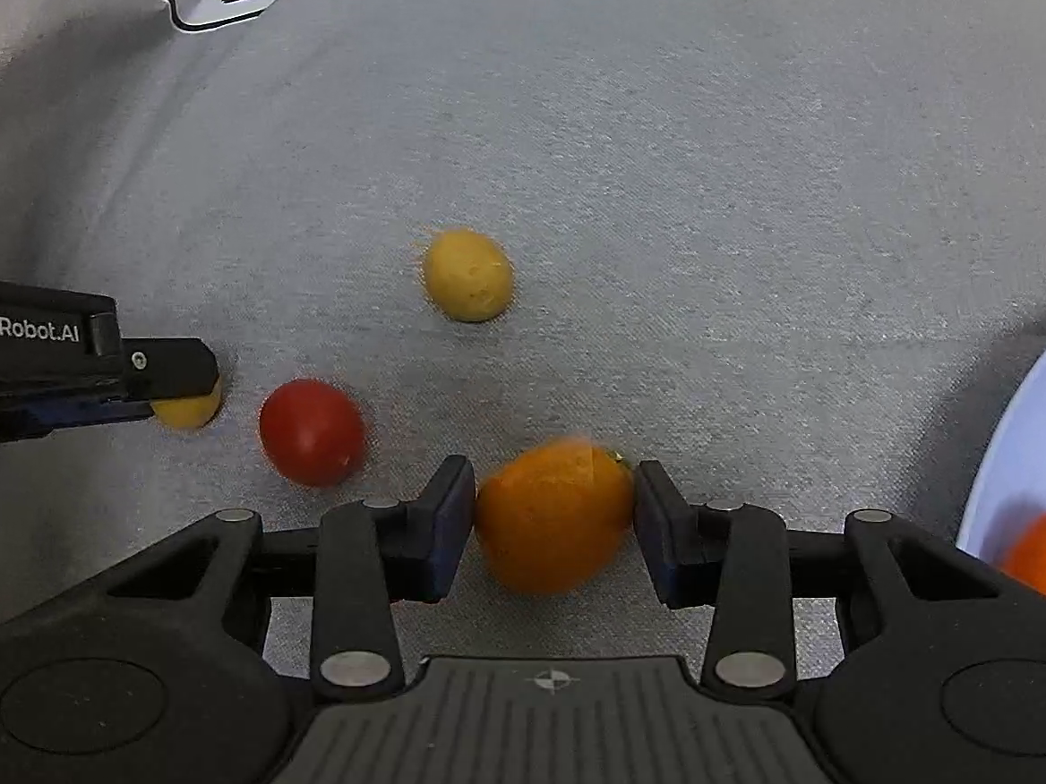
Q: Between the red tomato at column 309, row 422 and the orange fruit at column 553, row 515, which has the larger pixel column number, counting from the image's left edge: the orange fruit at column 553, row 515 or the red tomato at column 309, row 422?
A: the orange fruit
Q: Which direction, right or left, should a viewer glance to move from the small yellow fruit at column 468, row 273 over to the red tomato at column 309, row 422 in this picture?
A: left
